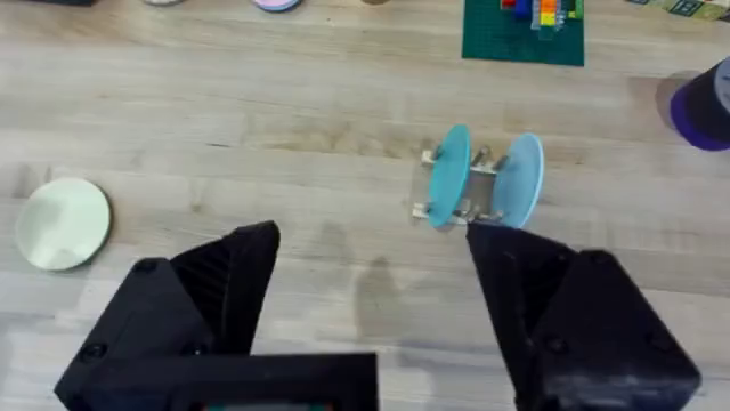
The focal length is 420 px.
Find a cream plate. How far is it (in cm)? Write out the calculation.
Position in the image: (63, 223)
Opposite edges: (42, 268), (86, 180)
Size in the image = sqrt((86 - 42)**2 + (268 - 180)**2) = 98 px
True size ~ 11.9 cm
Depth = focal length * true size / size in the image = 420 * 11.9 / 98 = 51.0 cm
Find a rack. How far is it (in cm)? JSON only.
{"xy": [477, 195], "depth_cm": 51.4}
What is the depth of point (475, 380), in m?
0.469
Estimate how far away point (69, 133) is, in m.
0.549
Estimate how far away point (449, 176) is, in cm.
44.1
